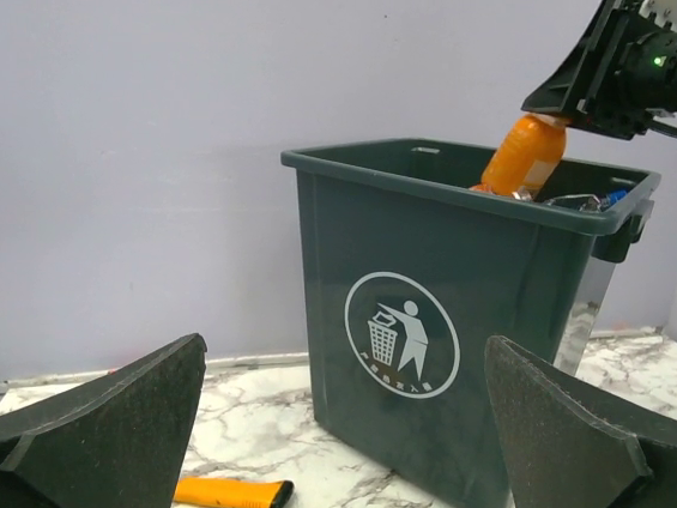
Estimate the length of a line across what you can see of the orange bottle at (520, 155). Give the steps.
Physical size ≈ 5.6 cm
Edges: (502, 143), (550, 175)
Size in pixels = sqrt((550 - 502)^2 + (175 - 143)^2) = 58 px
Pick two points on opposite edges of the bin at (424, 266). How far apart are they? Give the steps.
Physical size ≈ 40.7 cm
Edges: (342, 439), (484, 147)
Size in pixels = sqrt((484 - 342)^2 + (439 - 147)^2) = 325 px
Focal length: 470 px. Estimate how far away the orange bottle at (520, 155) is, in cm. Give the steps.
Depth = focal length * physical size / size in pixels = 470 * 5.6 / 58 = 45.4 cm
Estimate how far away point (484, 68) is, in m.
0.659
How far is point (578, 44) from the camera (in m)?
0.408
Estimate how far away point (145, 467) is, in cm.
10.9
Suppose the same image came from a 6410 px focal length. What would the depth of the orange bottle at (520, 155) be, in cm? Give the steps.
Depth = focal length * physical size / size in pixels = 6410 * 5.6 / 58 = 618.9 cm
